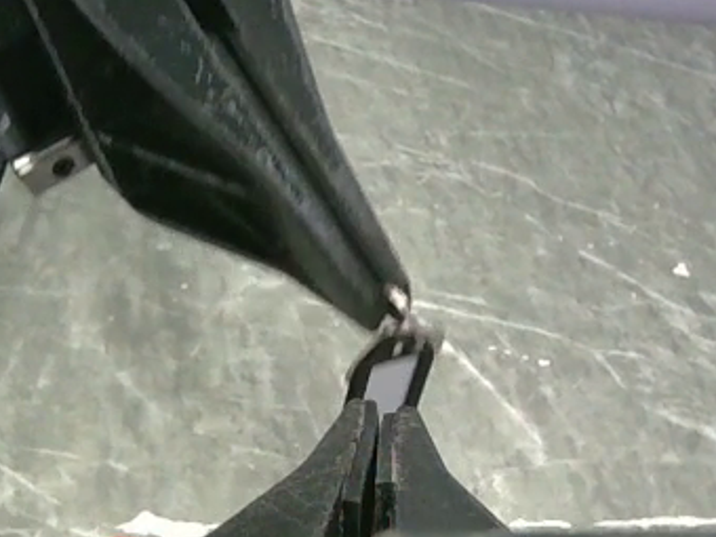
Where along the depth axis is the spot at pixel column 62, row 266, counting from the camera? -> approximately 0.483 m
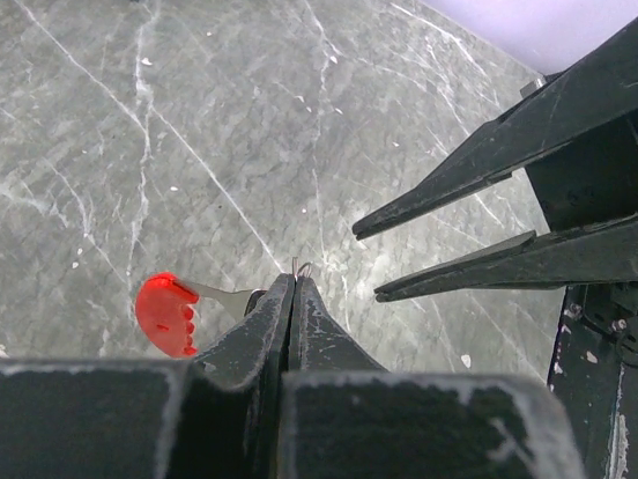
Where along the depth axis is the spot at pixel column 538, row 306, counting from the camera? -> approximately 0.416 m
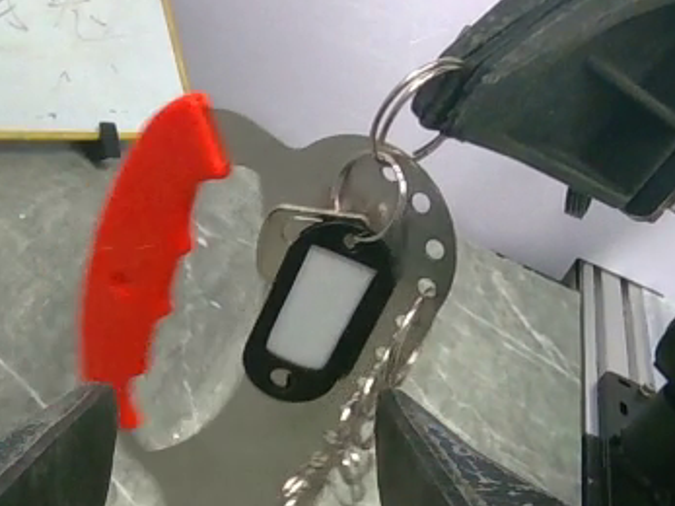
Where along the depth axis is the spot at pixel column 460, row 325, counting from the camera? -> approximately 0.622 m
